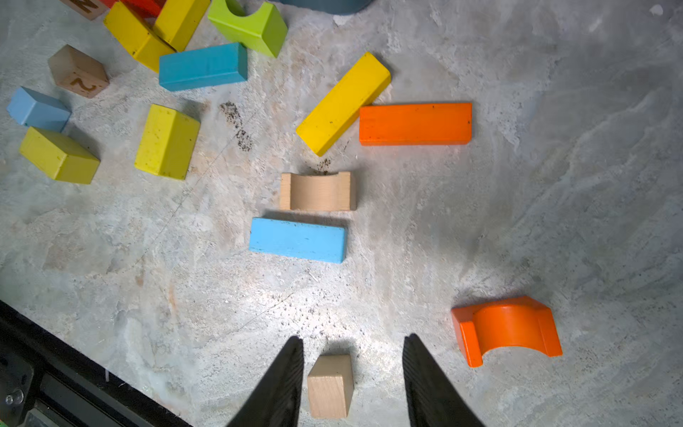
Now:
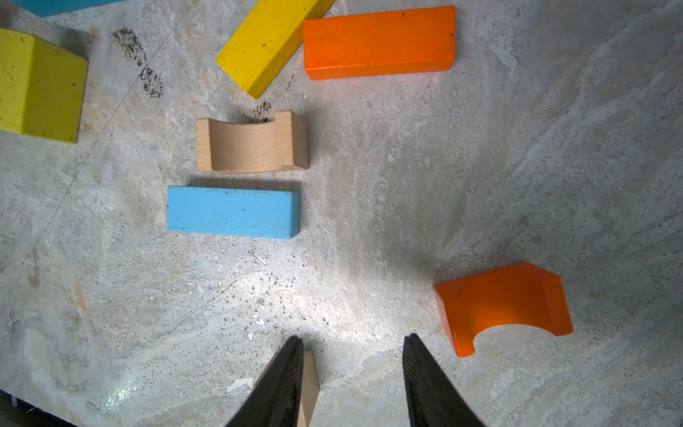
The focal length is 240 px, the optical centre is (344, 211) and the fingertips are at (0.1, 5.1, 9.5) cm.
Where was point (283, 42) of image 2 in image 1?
[344, 120]
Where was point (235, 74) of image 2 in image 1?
[309, 140]
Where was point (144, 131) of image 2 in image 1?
[234, 174]
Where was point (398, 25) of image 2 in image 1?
[429, 114]
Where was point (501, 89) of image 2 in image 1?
[507, 160]
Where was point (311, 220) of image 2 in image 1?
[355, 249]
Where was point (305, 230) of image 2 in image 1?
[350, 257]
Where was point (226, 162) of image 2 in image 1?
[298, 203]
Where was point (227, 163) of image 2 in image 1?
[298, 204]
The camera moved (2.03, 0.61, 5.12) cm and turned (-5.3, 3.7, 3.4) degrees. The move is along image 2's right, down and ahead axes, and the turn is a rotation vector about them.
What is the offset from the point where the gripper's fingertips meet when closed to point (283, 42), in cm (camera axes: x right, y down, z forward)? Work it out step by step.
Match in image 1: (344, 120)
Lens distortion: small
Without the rotation = (344, 120) rotated by (5.3, -3.7, -3.4) degrees = (322, 94)
Parallax in y = 94 - 42 = 52 px
Pixels from centre = 94 - 211 = -117 px
Depth = (focal length · move down - pixels from centre · move ahead) / parallax = (240 · 0.61 - (-117) · 5.12) / 52 = (146.4 - (-599.04)) / 52 = 745.44 / 52 = 14.3 cm
Right of the camera ≈ -3.7 cm
Down from the camera ≈ -9.4 cm
Offset = (right, down, depth) - fingertips = (-3.7, -9.4, 14.3) - (0.1, 5.1, 9.5) = (-3.8, -14.5, 4.8) cm
Is that point where the fingertips would close? no
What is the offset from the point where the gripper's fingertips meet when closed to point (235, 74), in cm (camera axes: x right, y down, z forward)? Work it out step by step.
Match in image 1: (309, 140)
Lens distortion: small
Without the rotation = (309, 140) rotated by (5.3, -3.7, -3.4) degrees = (287, 117)
Parallax in x = 287 - 235 = 52 px
Pixels from centre = 287 - 344 = -57 px
Depth = (focal length · move right - pixels from centre · move ahead) / parallax = (240 · 2.03 - (-57) · 5.12) / 52 = (487.2 - (-291.84)) / 52 = 779.04 / 52 = 15.0 cm
Right of the camera ≈ -6.8 cm
Down from the camera ≈ -8.0 cm
Offset = (right, down, depth) - fingertips = (-6.8, -8.0, 15.0) - (0.1, 5.1, 9.5) = (-6.9, -13.1, 5.5) cm
Is that point where the fingertips would close? no
